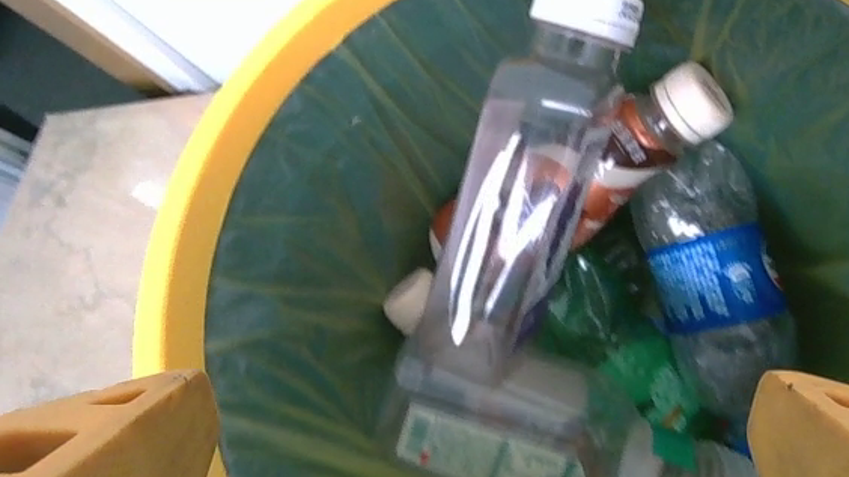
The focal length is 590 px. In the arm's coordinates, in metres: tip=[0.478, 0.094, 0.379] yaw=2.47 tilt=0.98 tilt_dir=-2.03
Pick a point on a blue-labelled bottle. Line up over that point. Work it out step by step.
Blue-labelled bottle: pixel (708, 280)
Going straight down, the gripper lands at: (613, 455)
Error right in the picture ≈ 0.048 m
Error up in the picture ≈ 0.071 m
Picture right, in the arm's axes = (cos(yaw), sin(yaw)) = (cos(2.47), sin(2.47)) = (-0.783, 0.622)
Picture up, in the arm's axes = (-sin(yaw), cos(yaw)) = (-0.622, -0.783)
Move = error right · picture right + error up · picture up = 0.048 · (-0.783, 0.622) + 0.071 · (-0.622, -0.783) = (-0.082, -0.026) m
New position = tip + move = (0.478, 0.094) + (-0.082, -0.026) = (0.396, 0.068) m
Length of the move = √((-0.082)² + (-0.026)²) = 0.086 m
Lined up before moving (within 0.02 m)? 0.086 ≥ 0.02, so no
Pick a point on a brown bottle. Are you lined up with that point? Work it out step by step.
Brown bottle: pixel (646, 136)
Going straight down, the gripper lands at: (613, 455)
Error right in the picture ≈ 0.030 m
Error up in the picture ≈ 0.123 m
Picture right, in the arm's axes = (cos(yaw), sin(yaw)) = (cos(2.47), sin(2.47)) = (-0.783, 0.622)
Picture up, in the arm's axes = (-sin(yaw), cos(yaw)) = (-0.622, -0.783)
Move = error right · picture right + error up · picture up = 0.030 · (-0.783, 0.622) + 0.123 · (-0.622, -0.783) = (-0.100, -0.078) m
New position = tip + move = (0.478, 0.094) + (-0.100, -0.078) = (0.378, 0.016) m
Length of the move = √((-0.100)² + (-0.078)²) = 0.127 m
Lined up (within 0.02 m)? 0.127 ≥ 0.02, so no
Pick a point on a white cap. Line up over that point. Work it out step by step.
White cap: pixel (587, 8)
Going straight down, the gripper lands at: (613, 455)
Error right in the picture ≈ 0.017 m (measured in the arm's xy plane; from this camera angle, the point appears left of the landing spot)
Error up in the picture ≈ 0.136 m
Picture right, in the arm's axes = (cos(yaw), sin(yaw)) = (cos(2.47), sin(2.47)) = (-0.783, 0.622)
Picture up, in the arm's axes = (-sin(yaw), cos(yaw)) = (-0.622, -0.783)
Move = error right · picture right + error up · picture up = 0.017 · (-0.783, 0.622) + 0.136 · (-0.622, -0.783) = (-0.098, -0.096) m
New position = tip + move = (0.478, 0.094) + (-0.098, -0.096) = (0.380, -0.002) m
Length of the move = √((-0.098)² + (-0.096)²) = 0.137 m
Lined up before moving (within 0.02 m)? 0.137 ≥ 0.02, so no
